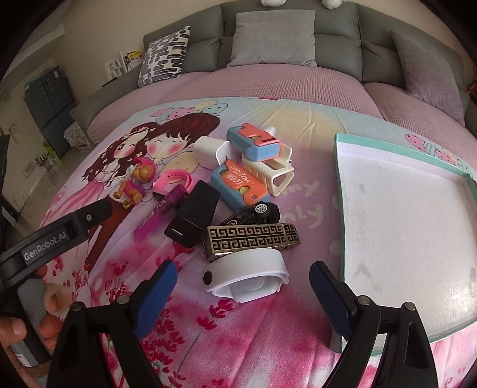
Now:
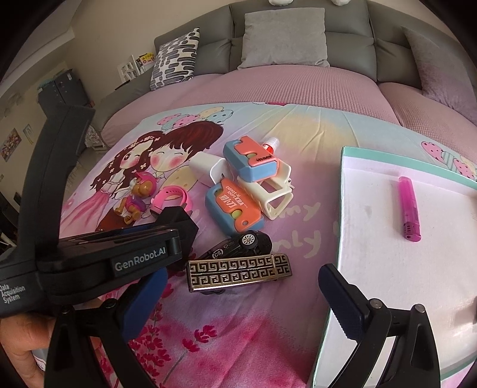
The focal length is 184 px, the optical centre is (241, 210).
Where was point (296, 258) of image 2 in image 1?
[302, 228]
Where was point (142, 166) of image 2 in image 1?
[138, 155]
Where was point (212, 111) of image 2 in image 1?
[206, 104]
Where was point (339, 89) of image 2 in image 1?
[326, 87]
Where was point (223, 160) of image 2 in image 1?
[227, 142]
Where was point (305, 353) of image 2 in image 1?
[323, 316]
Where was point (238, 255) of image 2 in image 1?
[253, 223]
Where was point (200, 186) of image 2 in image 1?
[202, 170]
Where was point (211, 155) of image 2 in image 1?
[215, 139]
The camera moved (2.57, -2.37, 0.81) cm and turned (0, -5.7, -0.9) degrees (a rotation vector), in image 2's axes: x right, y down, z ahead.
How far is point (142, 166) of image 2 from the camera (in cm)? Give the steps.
Same point in image 1: (138, 155)
Lens distortion: too large to triangulate
Depth ≈ 30.1 cm
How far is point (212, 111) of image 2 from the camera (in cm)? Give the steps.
Same point in image 1: (206, 104)
Lens distortion: too large to triangulate
Depth ≈ 36.8 cm
